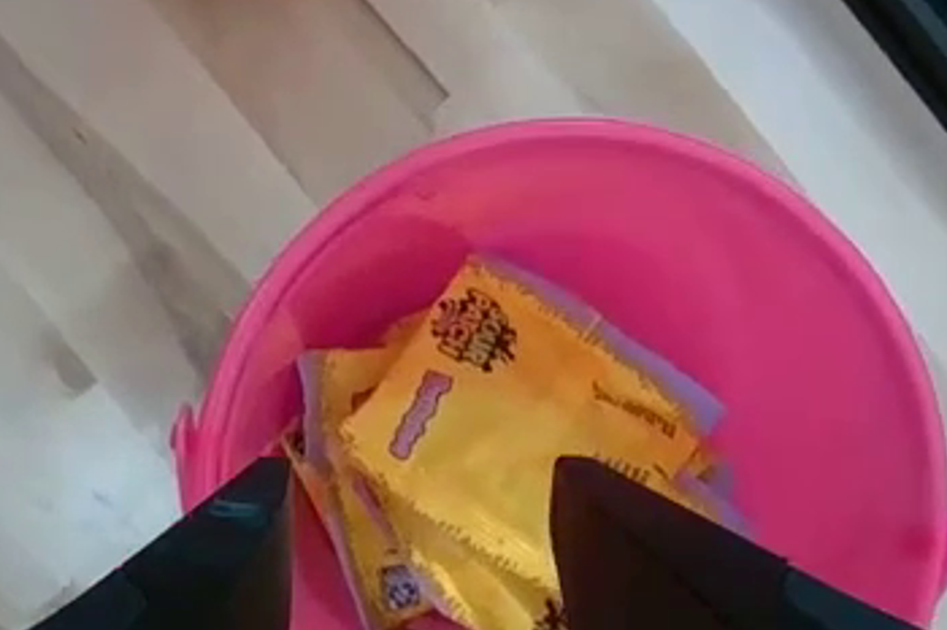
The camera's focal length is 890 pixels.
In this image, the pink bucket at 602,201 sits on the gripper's right.
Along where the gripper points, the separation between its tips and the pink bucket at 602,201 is 9.5 centimeters.
